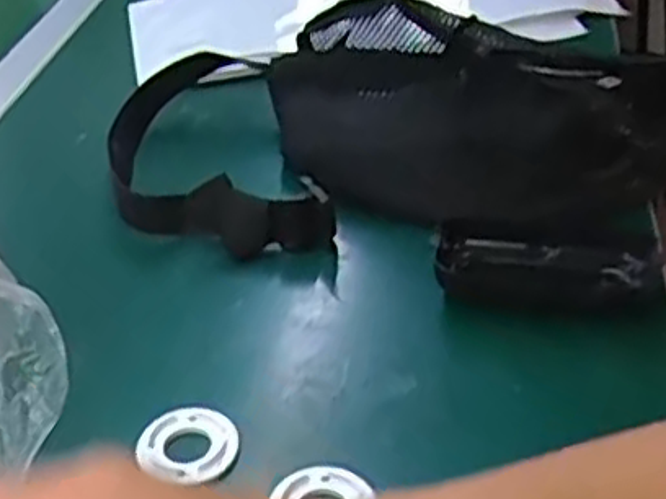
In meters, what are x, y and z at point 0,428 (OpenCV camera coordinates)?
(-0.147, 0.079, 0.410)

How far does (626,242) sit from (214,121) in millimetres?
324

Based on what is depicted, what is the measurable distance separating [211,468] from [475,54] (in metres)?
0.286

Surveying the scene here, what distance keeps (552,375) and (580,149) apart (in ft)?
0.542

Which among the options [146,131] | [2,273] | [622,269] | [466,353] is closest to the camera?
[2,273]

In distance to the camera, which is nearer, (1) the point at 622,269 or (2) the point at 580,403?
(2) the point at 580,403

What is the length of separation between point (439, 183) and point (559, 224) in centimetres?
6.9

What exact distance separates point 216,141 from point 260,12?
213 mm

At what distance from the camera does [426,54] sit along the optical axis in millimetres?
575

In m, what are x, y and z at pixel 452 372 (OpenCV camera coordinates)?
(0.057, 0.059, 0.450)

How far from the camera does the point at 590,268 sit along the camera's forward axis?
0.510 metres

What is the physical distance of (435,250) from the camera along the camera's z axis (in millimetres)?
504

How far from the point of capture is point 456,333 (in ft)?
1.531

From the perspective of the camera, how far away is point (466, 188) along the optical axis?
20.83 inches

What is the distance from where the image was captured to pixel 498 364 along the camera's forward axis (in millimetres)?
453

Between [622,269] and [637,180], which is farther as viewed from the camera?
[637,180]

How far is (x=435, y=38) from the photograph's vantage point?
557 millimetres

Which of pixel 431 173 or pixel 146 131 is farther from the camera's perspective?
pixel 146 131

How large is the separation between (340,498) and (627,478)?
126 mm

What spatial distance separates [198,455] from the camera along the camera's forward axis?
41.6cm

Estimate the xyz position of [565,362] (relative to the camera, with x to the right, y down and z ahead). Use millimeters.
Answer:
(111, 54, 451)

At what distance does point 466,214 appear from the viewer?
0.538 meters

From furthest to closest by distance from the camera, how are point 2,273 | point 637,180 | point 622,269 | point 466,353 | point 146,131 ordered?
point 146,131 → point 637,180 → point 622,269 → point 466,353 → point 2,273
